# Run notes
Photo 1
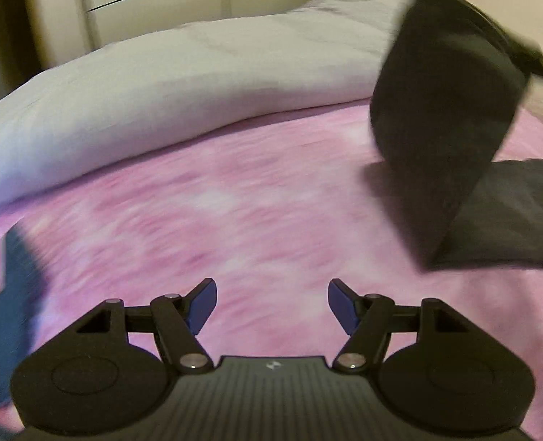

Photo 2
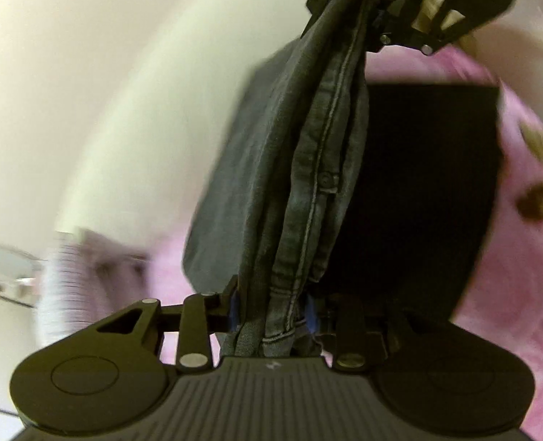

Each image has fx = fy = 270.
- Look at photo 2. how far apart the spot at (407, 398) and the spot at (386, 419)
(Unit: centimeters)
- 0.8 centimeters
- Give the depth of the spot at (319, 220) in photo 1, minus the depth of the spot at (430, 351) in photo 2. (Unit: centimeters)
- 25.4 centimeters
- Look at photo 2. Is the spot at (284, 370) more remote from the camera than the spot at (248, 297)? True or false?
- false
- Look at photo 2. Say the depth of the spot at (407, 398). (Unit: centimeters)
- 4.2 centimeters
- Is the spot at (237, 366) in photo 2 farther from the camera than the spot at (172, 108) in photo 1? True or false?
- false
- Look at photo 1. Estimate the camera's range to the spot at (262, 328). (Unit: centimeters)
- 23.5 centimeters
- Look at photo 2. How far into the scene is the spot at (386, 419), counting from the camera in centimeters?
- 3.8 centimeters
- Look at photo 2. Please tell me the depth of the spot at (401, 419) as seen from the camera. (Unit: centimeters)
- 3.7 centimeters
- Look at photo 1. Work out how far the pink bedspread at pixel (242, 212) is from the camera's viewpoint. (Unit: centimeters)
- 31.6 centimeters
